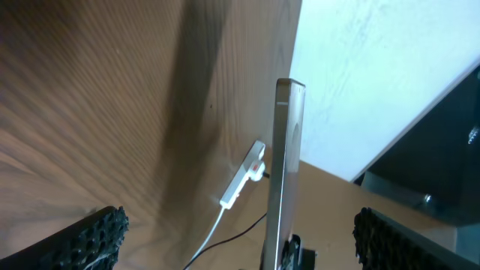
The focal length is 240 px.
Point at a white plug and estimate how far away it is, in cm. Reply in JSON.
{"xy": [250, 171], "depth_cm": 64.9}
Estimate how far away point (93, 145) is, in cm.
19.3
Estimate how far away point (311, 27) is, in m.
0.57
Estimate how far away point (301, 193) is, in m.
1.05
